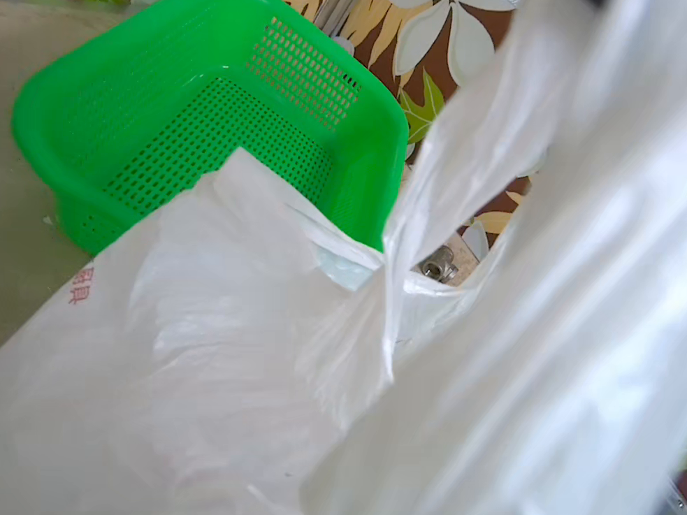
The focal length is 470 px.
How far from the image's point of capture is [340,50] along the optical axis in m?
0.56

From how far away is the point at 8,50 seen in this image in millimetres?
420

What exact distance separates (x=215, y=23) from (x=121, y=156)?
18.7 cm

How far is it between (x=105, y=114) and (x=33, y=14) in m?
0.17

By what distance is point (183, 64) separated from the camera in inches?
19.06

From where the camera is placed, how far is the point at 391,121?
0.56 meters

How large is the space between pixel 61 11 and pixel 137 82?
0.15 metres

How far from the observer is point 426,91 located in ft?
2.43

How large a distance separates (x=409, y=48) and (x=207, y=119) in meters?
0.39

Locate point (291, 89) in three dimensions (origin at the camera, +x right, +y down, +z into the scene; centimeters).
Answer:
(-6.3, -19.8, 58.3)

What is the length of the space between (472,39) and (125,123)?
49.6cm

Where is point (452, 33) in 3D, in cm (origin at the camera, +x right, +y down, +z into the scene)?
(16.7, -31.9, 68.8)

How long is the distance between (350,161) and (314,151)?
47 millimetres

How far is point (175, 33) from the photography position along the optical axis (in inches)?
17.08

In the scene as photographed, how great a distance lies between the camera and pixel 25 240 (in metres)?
0.34

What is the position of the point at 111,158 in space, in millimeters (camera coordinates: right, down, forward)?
(-195, -80, 407)

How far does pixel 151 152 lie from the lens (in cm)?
44.0

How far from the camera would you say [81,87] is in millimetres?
329
